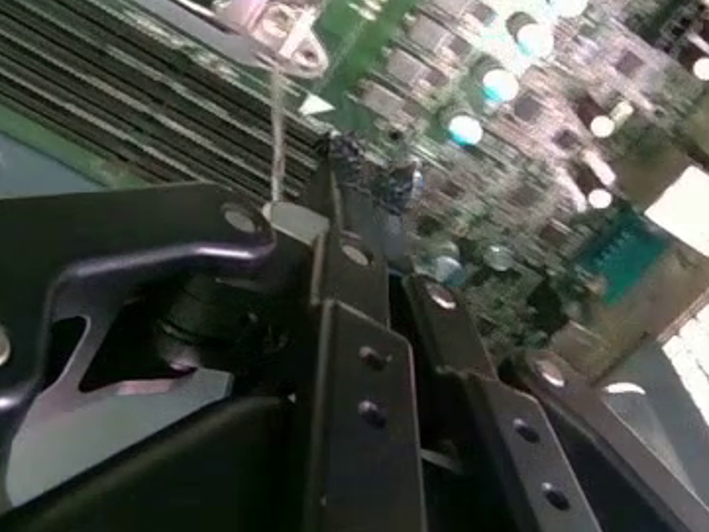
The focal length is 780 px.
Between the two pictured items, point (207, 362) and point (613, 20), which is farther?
point (613, 20)

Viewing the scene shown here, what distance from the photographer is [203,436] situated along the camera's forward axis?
0.08 metres

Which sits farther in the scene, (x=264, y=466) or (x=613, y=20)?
(x=613, y=20)

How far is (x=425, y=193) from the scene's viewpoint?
0.23 metres

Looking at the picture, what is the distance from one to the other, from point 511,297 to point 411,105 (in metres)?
0.07

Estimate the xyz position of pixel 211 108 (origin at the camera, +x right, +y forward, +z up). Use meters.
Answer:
(-0.039, 0.209, 0.043)

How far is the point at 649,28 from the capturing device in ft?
0.68

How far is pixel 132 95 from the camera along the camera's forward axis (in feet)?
0.67

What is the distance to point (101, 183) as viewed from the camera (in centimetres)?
22.0

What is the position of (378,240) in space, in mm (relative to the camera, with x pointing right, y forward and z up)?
(4, 135, 4)

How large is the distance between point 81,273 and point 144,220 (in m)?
0.02

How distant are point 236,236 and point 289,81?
0.11 meters

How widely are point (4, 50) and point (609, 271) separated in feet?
0.59

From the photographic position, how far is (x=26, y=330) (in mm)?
74

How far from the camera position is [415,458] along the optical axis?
0.263ft

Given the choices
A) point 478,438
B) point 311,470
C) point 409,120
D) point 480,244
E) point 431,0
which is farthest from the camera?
point 480,244

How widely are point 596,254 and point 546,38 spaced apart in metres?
0.07

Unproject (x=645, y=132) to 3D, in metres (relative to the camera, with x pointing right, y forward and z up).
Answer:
(0.080, 0.222, 0.037)

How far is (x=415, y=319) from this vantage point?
118mm

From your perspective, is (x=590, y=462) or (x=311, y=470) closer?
(x=311, y=470)

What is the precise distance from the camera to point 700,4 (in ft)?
0.64

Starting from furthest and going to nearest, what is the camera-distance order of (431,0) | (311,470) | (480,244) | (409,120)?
(480,244) > (409,120) > (431,0) > (311,470)

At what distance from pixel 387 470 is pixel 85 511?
0.03 meters
